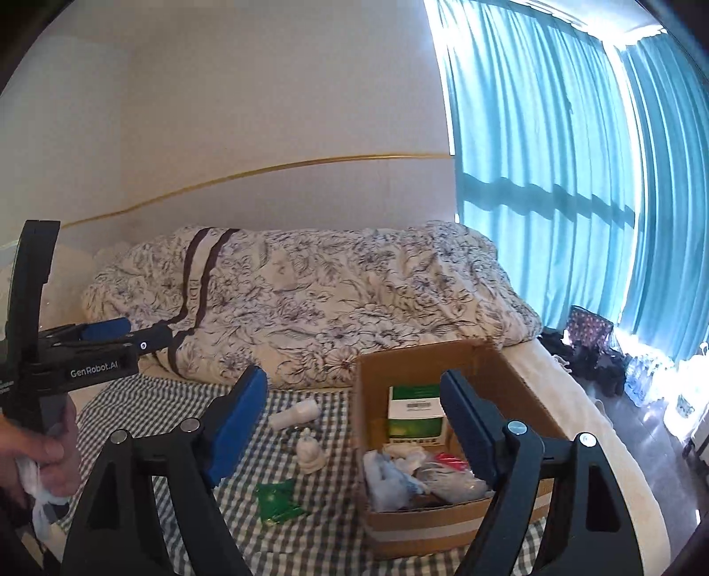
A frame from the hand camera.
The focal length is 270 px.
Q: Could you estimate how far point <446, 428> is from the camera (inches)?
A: 14.5
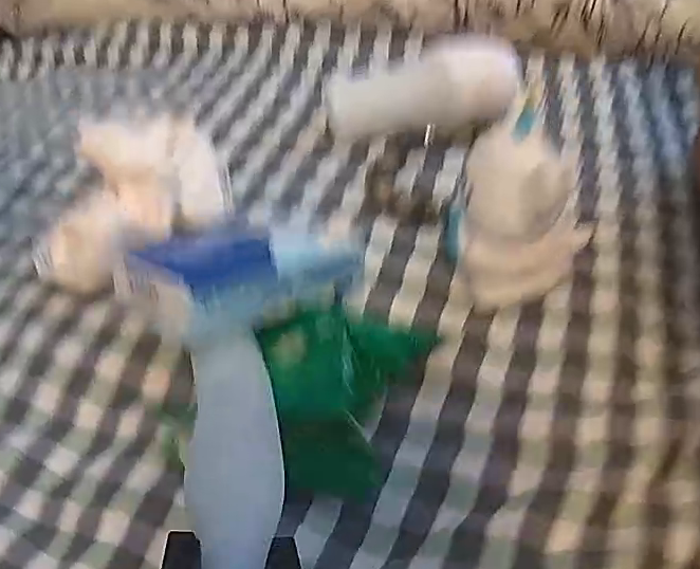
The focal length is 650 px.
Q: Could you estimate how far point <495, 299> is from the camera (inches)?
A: 9.4
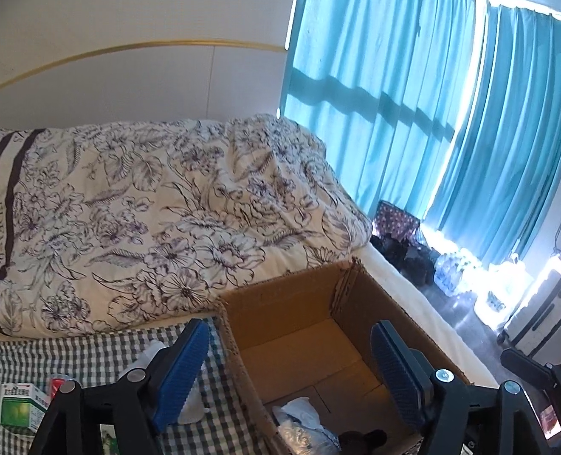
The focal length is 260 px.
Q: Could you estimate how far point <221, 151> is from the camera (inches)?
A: 25.1
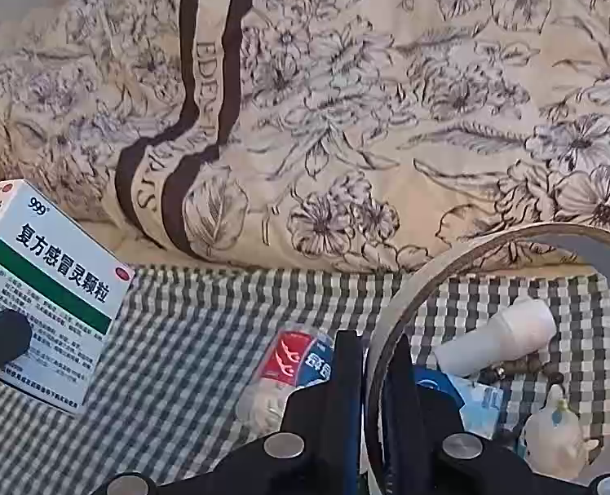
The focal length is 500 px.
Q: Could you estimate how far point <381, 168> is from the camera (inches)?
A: 20.2
